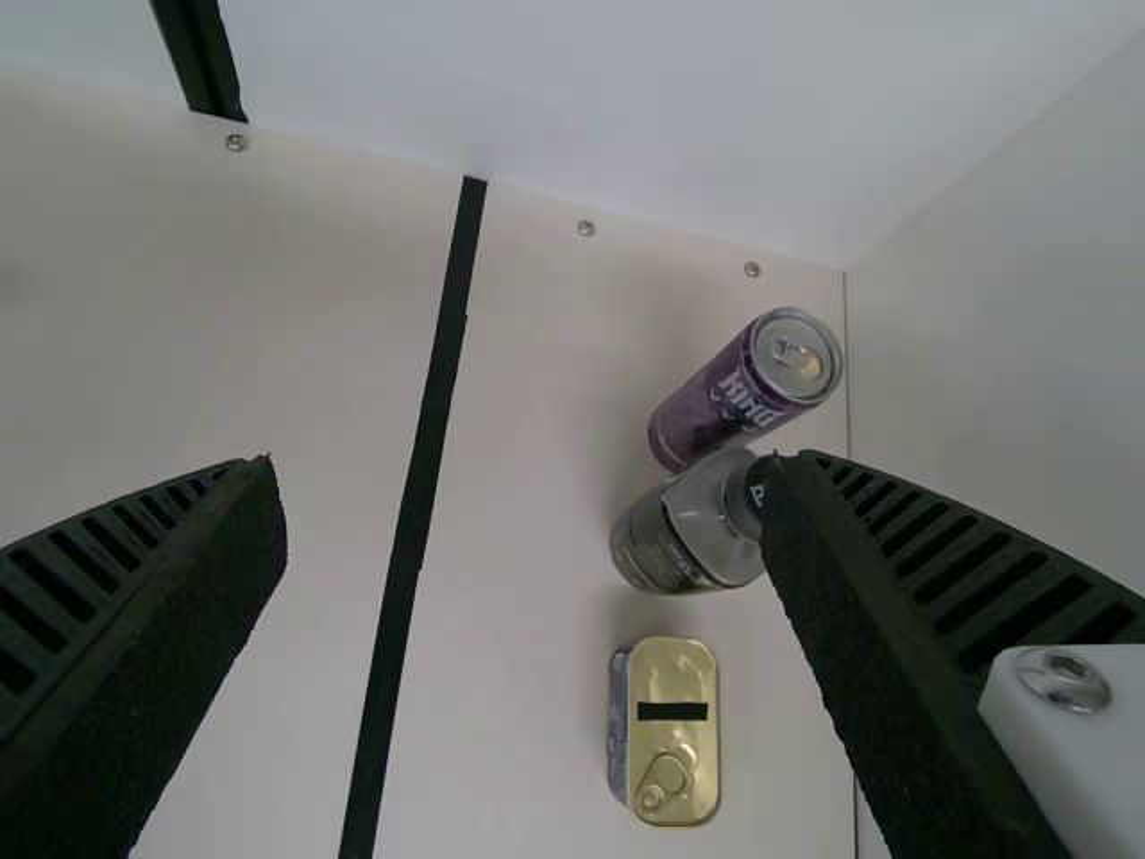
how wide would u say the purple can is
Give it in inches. About 2.0 in.
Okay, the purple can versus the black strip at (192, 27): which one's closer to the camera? The purple can.
